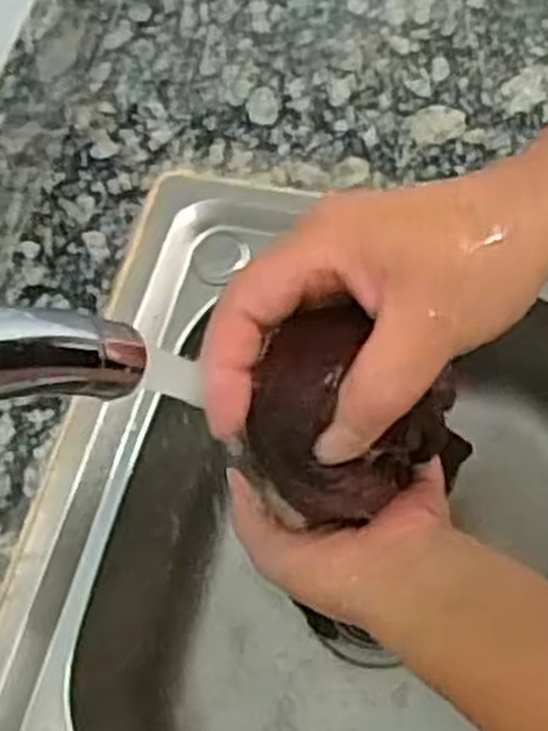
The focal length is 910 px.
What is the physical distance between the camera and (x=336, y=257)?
29.9 cm

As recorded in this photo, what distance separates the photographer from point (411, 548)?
0.383 metres

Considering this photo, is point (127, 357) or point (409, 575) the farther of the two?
point (409, 575)

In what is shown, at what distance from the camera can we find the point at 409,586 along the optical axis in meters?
0.366

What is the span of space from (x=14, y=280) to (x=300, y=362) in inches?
13.84

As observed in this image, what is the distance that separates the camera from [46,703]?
50.1cm

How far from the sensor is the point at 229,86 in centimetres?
64.2

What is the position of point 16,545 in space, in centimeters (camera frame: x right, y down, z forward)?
(-14.0, 10.1, 53.2)

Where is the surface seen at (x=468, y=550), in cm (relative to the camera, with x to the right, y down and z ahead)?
(8.2, 7.8, 37.3)

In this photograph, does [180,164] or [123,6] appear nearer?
[180,164]

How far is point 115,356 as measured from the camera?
26.7cm

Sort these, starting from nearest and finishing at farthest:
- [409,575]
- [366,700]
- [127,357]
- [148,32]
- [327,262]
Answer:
[127,357]
[327,262]
[409,575]
[366,700]
[148,32]

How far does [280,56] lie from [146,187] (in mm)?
134

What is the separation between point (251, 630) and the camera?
640 mm

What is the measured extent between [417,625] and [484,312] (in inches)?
5.13

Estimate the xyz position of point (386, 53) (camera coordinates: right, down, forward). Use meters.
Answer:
(0.078, -0.213, 0.631)

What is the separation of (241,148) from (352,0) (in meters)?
0.144

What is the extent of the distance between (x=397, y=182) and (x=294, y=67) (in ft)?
0.397

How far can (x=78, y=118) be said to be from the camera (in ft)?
2.126

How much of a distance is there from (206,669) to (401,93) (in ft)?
1.335

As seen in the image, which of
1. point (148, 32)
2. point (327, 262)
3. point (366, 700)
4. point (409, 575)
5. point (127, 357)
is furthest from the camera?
point (148, 32)

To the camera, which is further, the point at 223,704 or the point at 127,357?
the point at 223,704

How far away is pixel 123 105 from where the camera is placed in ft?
2.142
